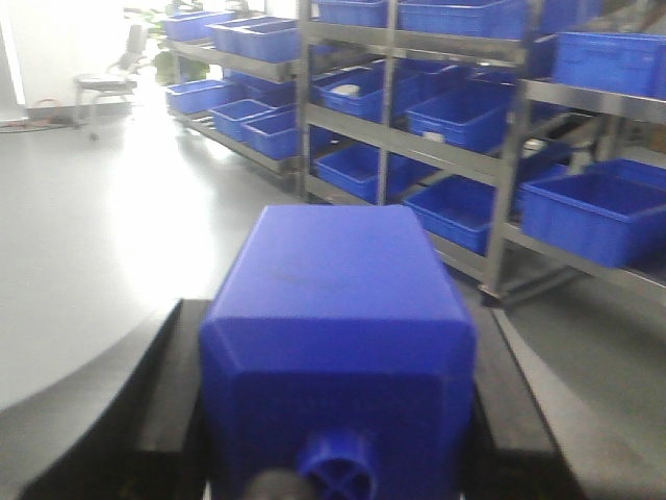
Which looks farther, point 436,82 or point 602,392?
point 436,82

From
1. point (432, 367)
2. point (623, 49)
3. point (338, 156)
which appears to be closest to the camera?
point (432, 367)

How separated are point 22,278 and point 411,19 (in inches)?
73.19

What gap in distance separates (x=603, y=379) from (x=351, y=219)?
6.013 ft

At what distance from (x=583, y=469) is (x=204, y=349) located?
55 millimetres

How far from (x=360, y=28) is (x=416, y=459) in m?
2.307

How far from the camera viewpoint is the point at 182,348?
0.307 feet

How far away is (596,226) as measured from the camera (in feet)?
4.966

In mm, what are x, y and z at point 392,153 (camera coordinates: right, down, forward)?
(319, -331, 2323)

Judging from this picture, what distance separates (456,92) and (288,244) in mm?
2291

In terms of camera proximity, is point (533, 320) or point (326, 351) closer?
point (326, 351)

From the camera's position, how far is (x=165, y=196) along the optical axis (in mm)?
2960

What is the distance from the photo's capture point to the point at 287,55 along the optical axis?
109.61 inches

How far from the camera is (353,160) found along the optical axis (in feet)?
9.024

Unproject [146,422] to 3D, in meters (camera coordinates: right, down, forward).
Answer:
(-0.027, 0.030, 0.079)

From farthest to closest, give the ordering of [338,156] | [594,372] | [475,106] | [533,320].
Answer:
1. [338,156]
2. [475,106]
3. [533,320]
4. [594,372]

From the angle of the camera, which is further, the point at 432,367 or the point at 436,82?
the point at 436,82

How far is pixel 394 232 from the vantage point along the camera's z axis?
11.0 centimetres

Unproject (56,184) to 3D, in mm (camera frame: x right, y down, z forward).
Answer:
(-1588, -252, 3105)

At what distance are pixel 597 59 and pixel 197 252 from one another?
67.55 inches

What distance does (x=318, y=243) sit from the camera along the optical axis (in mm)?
104

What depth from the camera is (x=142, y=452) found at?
0.244 feet

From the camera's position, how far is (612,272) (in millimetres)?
1530
